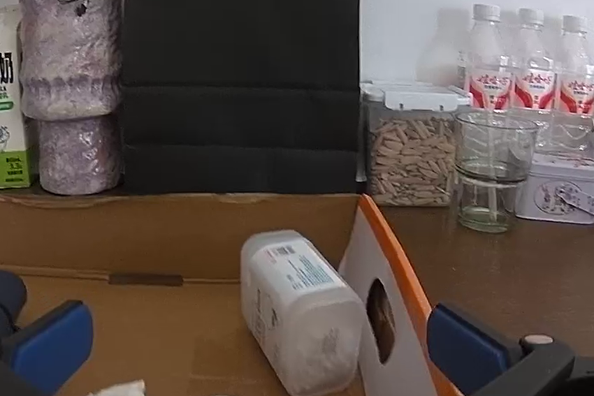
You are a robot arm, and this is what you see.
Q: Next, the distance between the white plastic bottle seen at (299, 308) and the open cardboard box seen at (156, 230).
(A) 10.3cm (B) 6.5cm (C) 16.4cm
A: C
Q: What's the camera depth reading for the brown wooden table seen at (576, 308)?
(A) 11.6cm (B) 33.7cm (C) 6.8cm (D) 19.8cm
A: B
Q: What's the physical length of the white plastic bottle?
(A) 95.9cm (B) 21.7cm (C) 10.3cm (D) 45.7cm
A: C
